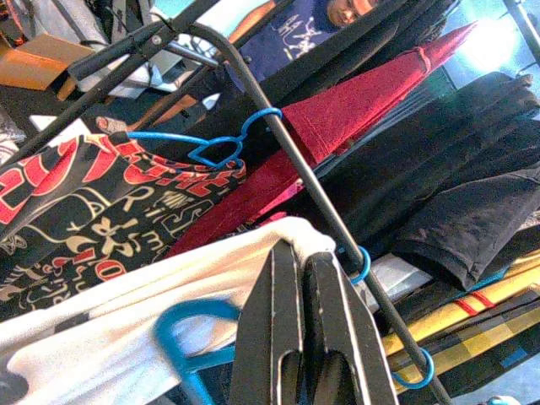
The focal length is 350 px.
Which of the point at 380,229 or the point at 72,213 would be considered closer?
the point at 72,213

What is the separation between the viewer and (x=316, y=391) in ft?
0.224

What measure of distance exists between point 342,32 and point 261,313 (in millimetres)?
491

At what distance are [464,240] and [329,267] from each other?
434mm

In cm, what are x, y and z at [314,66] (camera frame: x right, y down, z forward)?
(5.9, -18.9, 48.1)

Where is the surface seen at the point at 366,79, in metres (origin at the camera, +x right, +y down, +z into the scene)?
(0.135, -0.173, 0.490)

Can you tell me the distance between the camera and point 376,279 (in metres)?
0.410

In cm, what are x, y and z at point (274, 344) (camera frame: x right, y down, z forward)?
(0.0, 2.9, 7.0)

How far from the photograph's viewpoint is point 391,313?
1.351ft

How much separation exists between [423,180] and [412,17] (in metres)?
0.237

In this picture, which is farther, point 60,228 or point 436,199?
point 436,199

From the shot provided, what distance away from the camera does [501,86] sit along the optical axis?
54.0cm

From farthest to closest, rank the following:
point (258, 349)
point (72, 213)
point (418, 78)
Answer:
point (418, 78) → point (72, 213) → point (258, 349)

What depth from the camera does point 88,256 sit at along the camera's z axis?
461 millimetres

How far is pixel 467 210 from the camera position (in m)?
0.475

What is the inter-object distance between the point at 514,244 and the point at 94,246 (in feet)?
1.925

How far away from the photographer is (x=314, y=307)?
78 millimetres

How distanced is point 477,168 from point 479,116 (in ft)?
0.278

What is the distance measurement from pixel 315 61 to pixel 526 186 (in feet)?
1.106

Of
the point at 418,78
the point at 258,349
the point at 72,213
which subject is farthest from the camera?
the point at 418,78

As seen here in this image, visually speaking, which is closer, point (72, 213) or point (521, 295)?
point (72, 213)

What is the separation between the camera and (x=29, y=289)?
18.09 inches

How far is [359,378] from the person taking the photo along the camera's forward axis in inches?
2.53
